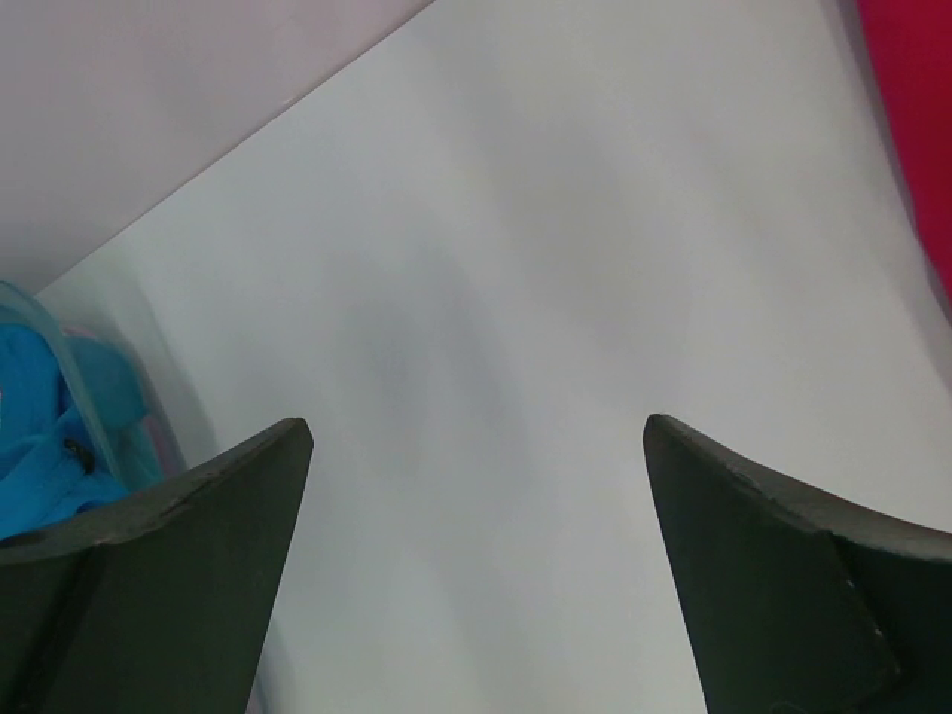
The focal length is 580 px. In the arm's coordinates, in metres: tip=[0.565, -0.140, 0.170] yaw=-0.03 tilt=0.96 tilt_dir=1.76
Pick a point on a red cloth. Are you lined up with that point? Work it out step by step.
Red cloth: pixel (908, 30)
Where the gripper would land, going straight down: (565, 410)
Gap right in the picture ~ 0.145 m
Gap up in the picture ~ 0.157 m
Picture right, in the arm's axes = (cos(yaw), sin(yaw)) = (cos(-0.03), sin(-0.03)) = (1.000, -0.030)
Picture up, in the arm's axes = (-sin(yaw), cos(yaw)) = (0.030, 1.000)
Move = gap right * picture right + gap up * picture up = 0.145 * (1.000, -0.030) + 0.157 * (0.030, 1.000) = (0.150, 0.153) m
Target = tip + move = (0.565, -0.140) + (0.150, 0.153) = (0.715, 0.013) m
Length of the move = sqrt(0.150**2 + 0.153**2) = 0.214 m
Lined up (within 0.02 m)? 0.214 >= 0.02, so no
